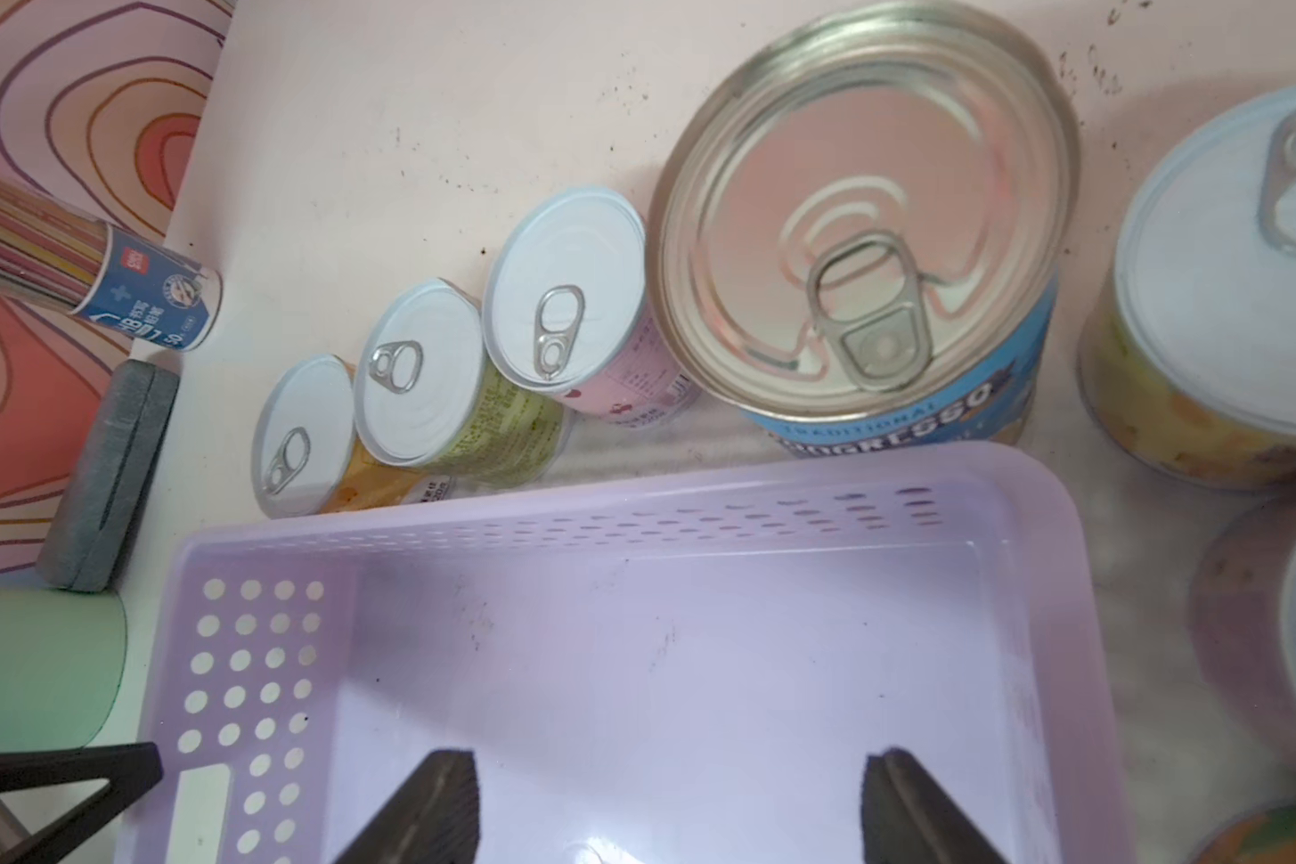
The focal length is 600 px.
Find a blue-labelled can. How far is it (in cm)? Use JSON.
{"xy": [866, 188], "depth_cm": 13.0}
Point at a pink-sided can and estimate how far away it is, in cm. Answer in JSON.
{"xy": [569, 325], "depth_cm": 22.1}
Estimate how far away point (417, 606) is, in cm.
30.7
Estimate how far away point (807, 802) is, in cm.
20.6
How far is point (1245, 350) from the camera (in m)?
0.129
